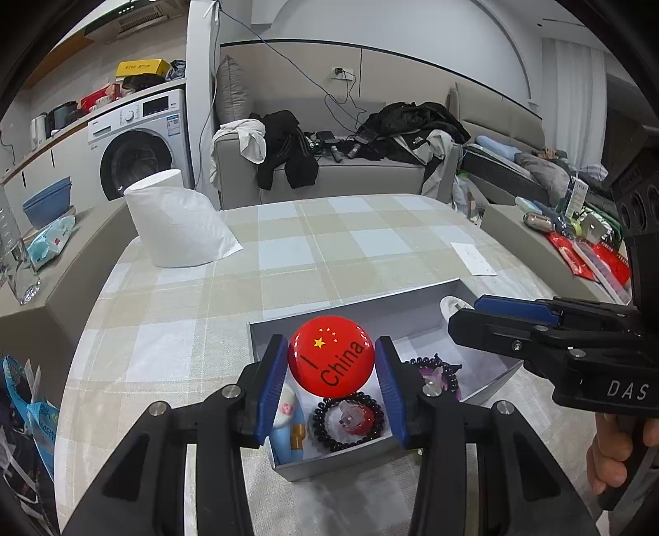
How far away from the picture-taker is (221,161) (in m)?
0.94

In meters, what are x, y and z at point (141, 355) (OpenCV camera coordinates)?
(-0.185, 0.074, 0.193)

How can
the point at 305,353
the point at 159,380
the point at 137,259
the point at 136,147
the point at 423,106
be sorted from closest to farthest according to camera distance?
the point at 305,353 < the point at 159,380 < the point at 137,259 < the point at 136,147 < the point at 423,106

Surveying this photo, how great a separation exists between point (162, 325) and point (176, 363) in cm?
5.8

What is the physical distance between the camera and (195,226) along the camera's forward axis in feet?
0.98

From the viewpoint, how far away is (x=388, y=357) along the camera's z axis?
0.10 m

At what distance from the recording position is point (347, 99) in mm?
1408

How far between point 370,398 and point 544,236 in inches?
17.37

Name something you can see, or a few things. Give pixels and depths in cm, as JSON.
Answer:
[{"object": "box", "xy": [288, 466], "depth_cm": 9.1}, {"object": "badge", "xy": [330, 357], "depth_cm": 11.3}]

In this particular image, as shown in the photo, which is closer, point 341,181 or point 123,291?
point 123,291

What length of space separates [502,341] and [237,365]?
0.20m

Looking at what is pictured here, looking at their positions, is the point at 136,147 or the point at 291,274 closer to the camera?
the point at 291,274

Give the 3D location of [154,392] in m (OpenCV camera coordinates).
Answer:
(-0.152, 0.097, 0.166)

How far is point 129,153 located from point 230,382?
1.40 meters

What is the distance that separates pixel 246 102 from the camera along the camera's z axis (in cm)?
108.1

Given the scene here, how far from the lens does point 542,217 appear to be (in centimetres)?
33.8

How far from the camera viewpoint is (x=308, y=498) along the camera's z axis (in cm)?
11.9

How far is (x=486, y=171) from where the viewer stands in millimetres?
1555
